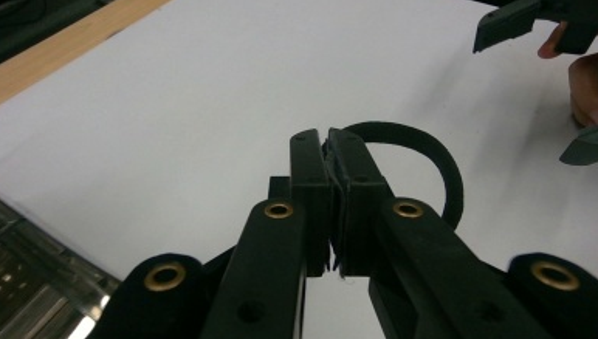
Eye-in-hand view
**Question:** Next: depth of the spot at pixel (400, 115) minus depth of the spot at pixel (572, 214).
**Answer:** 2.3 inches.

**Question:** If I'm looking through this camera, how far away is the spot at pixel (137, 130)?
**Answer:** 11.4 inches.

**Question:** Camera distance of the spot at pixel (541, 104)?
**Answer:** 11.4 inches.

**Question:** What is the true 3D distance from the spot at pixel (400, 115) to the spot at pixel (372, 90)?
**Answer:** 1.5 inches.

